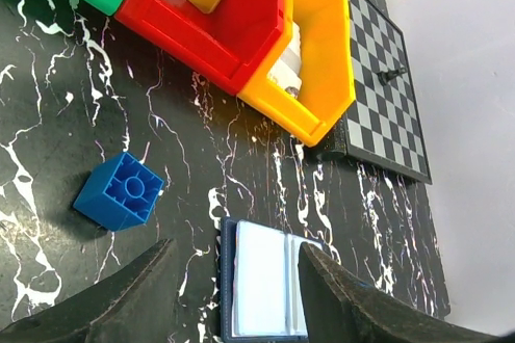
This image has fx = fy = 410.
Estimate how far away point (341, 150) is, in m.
0.469
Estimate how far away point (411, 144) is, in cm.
70.4
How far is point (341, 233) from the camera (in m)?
0.501
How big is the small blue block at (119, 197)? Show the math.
Physical span: about 4.8 cm
Edge pixels: (101, 225), (141, 163)
Apparent span = sqrt((141 - 101)^2 + (225 - 163)^2) = 74 px
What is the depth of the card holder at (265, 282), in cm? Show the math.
Physical span: about 10.1 cm
Edge pixels: (255, 341), (272, 229)
Apparent span = sqrt((272 - 255)^2 + (341 - 229)^2) = 113 px
Depth = focal length * physical span / apparent span = 410 * 10.1 / 113 = 36.6 cm
